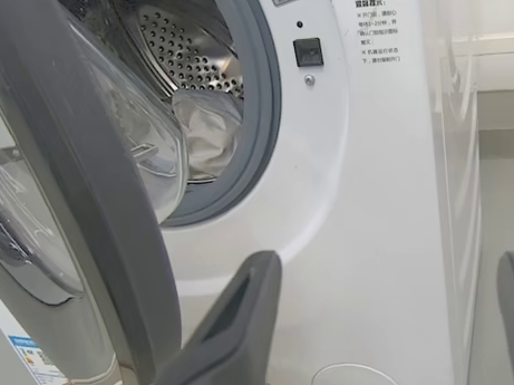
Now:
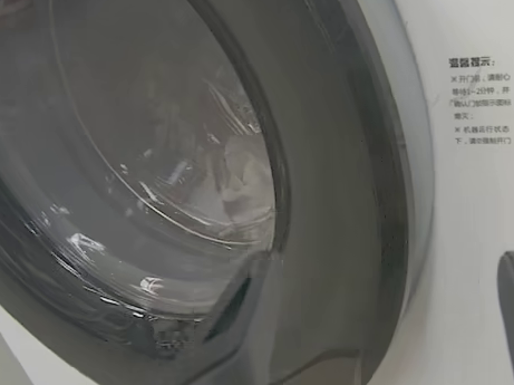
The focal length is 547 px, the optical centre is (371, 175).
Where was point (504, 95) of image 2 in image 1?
[393, 25]
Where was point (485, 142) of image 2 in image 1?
[383, 60]
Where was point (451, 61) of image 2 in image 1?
[356, 3]
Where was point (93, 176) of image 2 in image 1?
hidden
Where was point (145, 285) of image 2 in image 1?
hidden
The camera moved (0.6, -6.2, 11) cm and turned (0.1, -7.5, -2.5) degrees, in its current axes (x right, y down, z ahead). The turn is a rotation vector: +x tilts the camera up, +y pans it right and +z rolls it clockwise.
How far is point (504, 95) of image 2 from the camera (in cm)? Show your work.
Same point in image 1: (393, 25)
Lens distortion: small
With the camera's turn undone = (393, 25) rotated by (-0.1, 7.5, 2.5) degrees = (472, 27)
Shift in y = 27 - 95 = -68 px
Pixels from centre = 27 - 175 = -148 px
Depth = (focal length * move down - pixels from centre * move ahead) / shift = (547 * (-6.2) - (-148) * 11) / (-68) = (-3391.4 - (-1628)) / (-68) = -1763.4 / (-68) = 25.9 cm
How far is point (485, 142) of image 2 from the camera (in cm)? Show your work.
Same point in image 1: (383, 60)
Lens distortion: small
With the camera's turn undone = (383, 60) rotated by (-0.1, 7.5, 2.5) degrees = (460, 62)
Shift in y = 62 - 142 = -80 px
Pixels from centre = 62 - 175 = -113 px
Depth = (focal length * move down - pixels from centre * move ahead) / shift = (547 * (-6.2) - (-113) * 11) / (-80) = (-3391.4 - (-1243)) / (-80) = -2148.4 / (-80) = 26.9 cm
